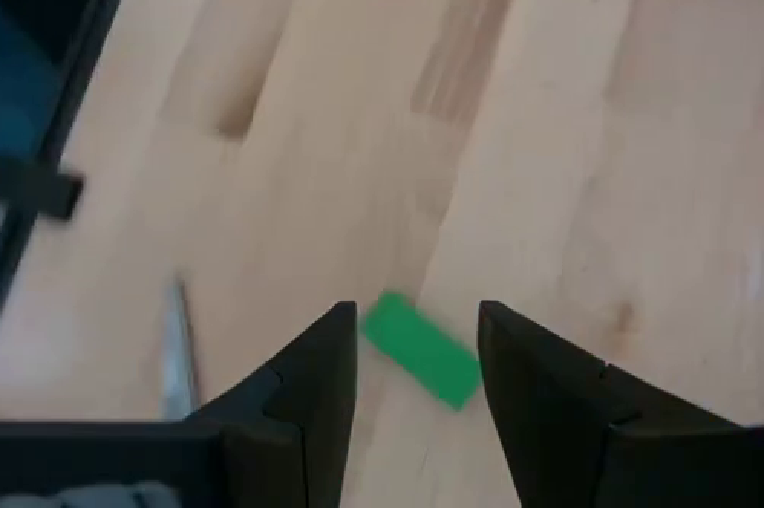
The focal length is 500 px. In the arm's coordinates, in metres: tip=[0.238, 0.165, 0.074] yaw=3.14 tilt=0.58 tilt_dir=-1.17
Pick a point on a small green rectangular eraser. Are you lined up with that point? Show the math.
Small green rectangular eraser: pixel (432, 355)
Where the gripper would land: (449, 317)
Gap right in the picture ≈ -0.006 m
Gap up in the picture ≈ -0.015 m
Picture right, in the arm's axes = (cos(yaw), sin(yaw)) = (cos(3.14), sin(3.14)) = (-1.000, 0.002)
Picture up, in the arm's axes = (-sin(yaw), cos(yaw)) = (-0.002, -1.000)
Move = gap right * picture right + gap up * picture up = -0.006 * (-1.000, 0.002) + (-0.015) * (-0.002, -1.000) = (0.006, 0.015) m
New position = tip + move = (0.238, 0.165) + (0.006, 0.015) = (0.244, 0.180) m
Length of the move = sqrt(0.006^2 + 0.015^2) = 0.016 m
Lined up (within 0.02 m)? 0.016 < 0.02, so yes
